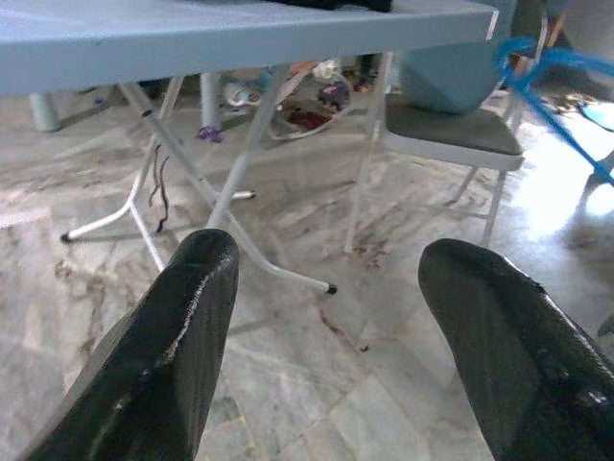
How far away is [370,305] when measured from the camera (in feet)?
3.471

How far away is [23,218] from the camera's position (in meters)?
1.157

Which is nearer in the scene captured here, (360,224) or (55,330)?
(55,330)

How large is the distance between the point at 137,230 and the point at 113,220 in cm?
10.1

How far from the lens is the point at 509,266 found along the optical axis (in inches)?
3.23

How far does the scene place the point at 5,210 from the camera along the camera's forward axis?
116.8cm

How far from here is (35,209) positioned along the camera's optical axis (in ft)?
3.893

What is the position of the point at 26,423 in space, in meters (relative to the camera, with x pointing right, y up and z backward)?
(-0.552, -0.373, -0.754)

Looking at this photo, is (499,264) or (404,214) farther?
(404,214)

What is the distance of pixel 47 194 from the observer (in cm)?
124.6

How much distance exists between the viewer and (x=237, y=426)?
789 millimetres

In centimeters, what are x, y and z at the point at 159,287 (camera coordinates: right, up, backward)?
(-2.7, -1.0, -7.0)

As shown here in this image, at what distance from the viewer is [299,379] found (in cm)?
87.7

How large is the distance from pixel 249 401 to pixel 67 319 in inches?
19.05

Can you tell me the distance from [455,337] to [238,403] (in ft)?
2.729

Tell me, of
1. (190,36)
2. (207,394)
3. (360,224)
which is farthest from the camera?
(360,224)

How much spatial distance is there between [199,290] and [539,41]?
1270 millimetres
